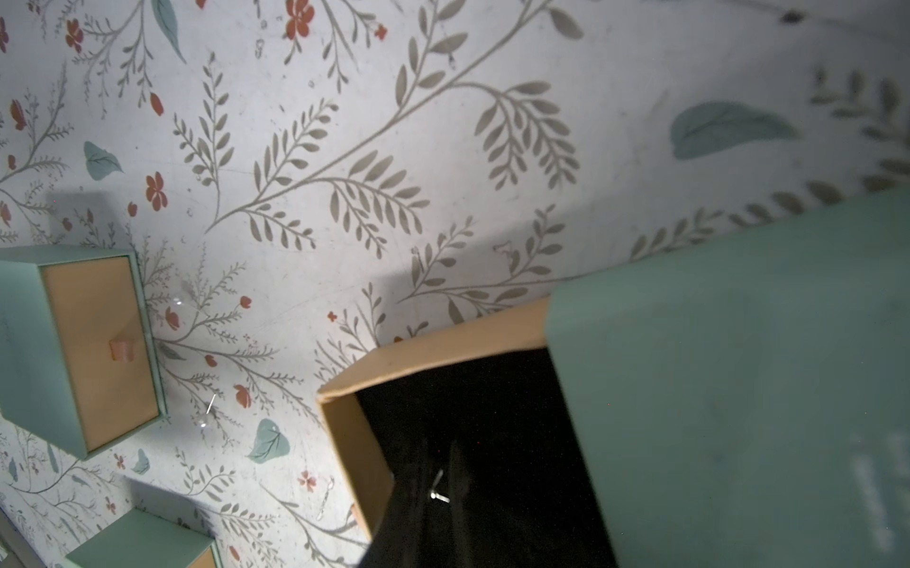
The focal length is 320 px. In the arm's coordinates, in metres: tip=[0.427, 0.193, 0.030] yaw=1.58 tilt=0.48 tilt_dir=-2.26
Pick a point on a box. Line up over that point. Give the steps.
Box: at (74, 320)
Where the gripper would land: (443, 460)
Gap right in the image: about -0.180 m
Gap up in the image: about 0.021 m
Image right, in the arm's axes = (cos(yaw), sin(yaw)) = (cos(1.58), sin(1.58)) = (-0.009, 1.000)
Image up, in the arm's axes = (-sin(yaw), cos(yaw)) = (-1.000, -0.009)
Move = gap right * image right + gap up * image up = -0.180 * (-0.009, 1.000) + 0.021 * (-1.000, -0.009) = (-0.019, -0.180) m
Goal = tip + move = (0.427, 0.193) + (-0.019, -0.180) = (0.408, 0.013) m
Length of the move = sqrt((-0.019)^2 + (-0.180)^2) = 0.181 m
Already lined up (within 0.02 m)? 0.181 >= 0.02, so no
